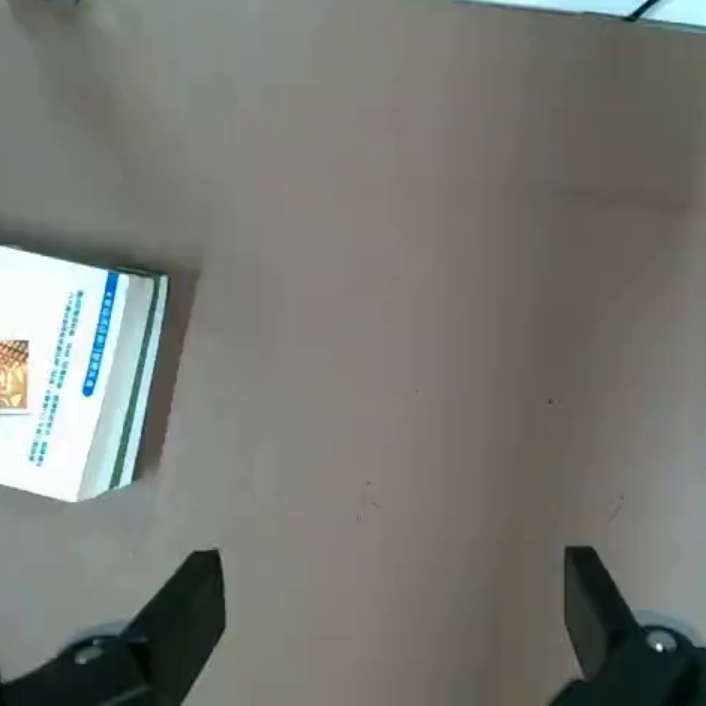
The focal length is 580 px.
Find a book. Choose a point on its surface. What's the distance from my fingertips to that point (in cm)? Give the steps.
Where the fingertips would meet: pixel (398, 552), depth ≈ 15.6 cm
Book: pixel (54, 338), depth ≈ 41.4 cm
Forward = object depth − fingertip depth = 41.4 − 15.6 = 25.8 cm
Right of the fingertips ≈ -26.2 cm
Down from the fingertips ≈ -6.2 cm
Distance = √(forward² + right² + down²) = √(25.8² + (-26.2)² + (-6.2)²) = 37.3 cm
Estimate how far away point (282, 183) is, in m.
0.46
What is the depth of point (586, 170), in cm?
44.6
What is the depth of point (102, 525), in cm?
46.1
